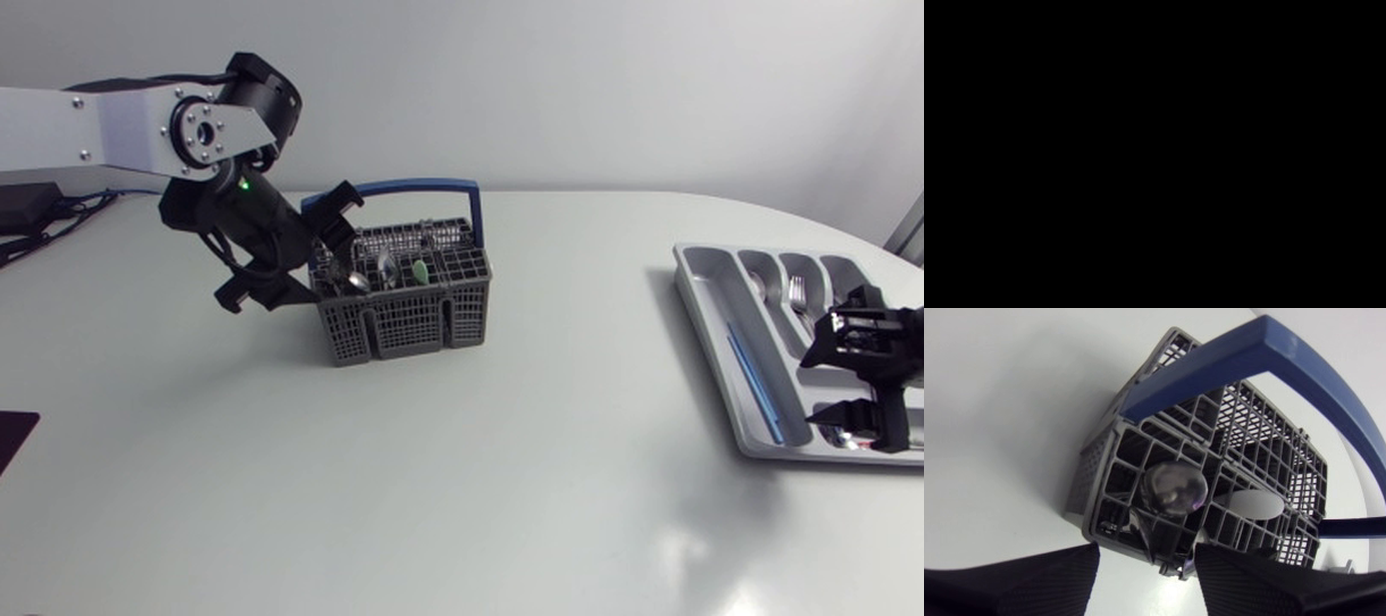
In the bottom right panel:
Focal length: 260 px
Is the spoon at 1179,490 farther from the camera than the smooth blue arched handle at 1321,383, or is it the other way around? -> spoon
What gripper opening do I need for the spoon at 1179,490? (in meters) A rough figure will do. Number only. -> 0.03
